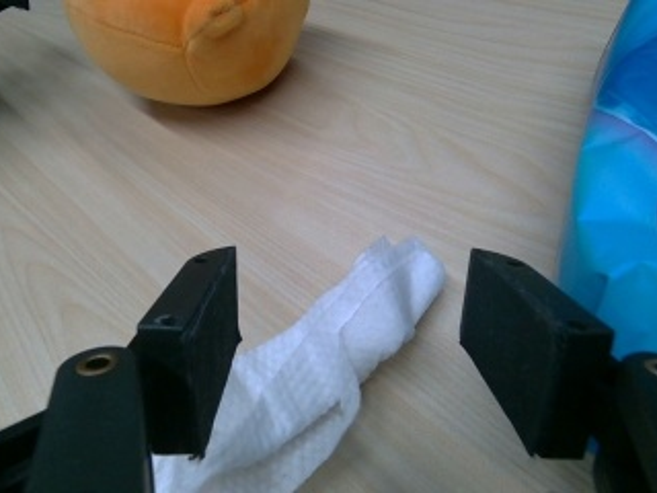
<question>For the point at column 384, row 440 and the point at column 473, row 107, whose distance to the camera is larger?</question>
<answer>The point at column 473, row 107</answer>
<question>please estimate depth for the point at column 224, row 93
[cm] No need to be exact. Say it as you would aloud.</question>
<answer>Twenty-six centimetres</answer>
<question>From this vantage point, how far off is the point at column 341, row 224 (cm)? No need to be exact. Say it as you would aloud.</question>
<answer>Twenty-one centimetres</answer>
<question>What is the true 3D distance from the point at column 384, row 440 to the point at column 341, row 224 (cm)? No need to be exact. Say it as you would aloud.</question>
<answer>Ten centimetres</answer>
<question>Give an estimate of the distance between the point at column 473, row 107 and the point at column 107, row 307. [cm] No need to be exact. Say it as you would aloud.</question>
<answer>Twenty-one centimetres</answer>
